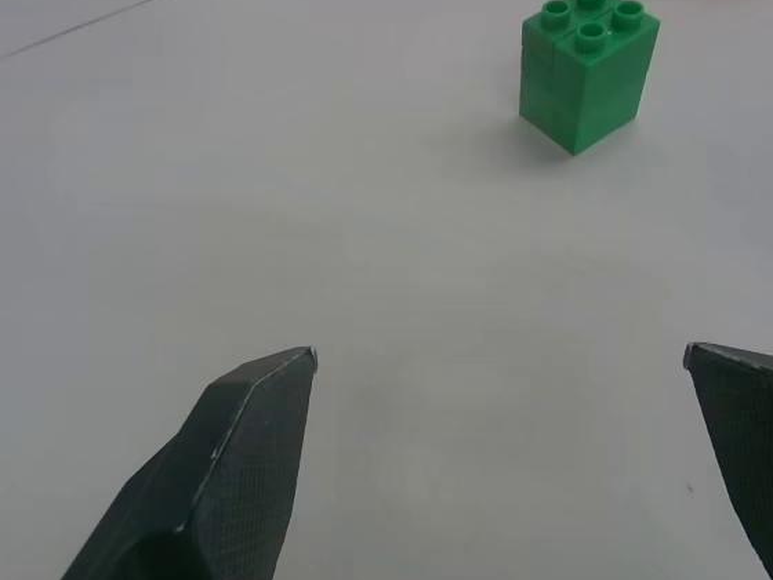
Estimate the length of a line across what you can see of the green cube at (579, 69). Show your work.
True size ≈ 4.2 cm
Edges: (522, 55), (643, 86)
Size in the image = √((643 - 522)² + (86 - 55)²) = 125 px
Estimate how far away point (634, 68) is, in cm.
17.5
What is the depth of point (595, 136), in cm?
18.9
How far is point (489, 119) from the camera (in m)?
0.202
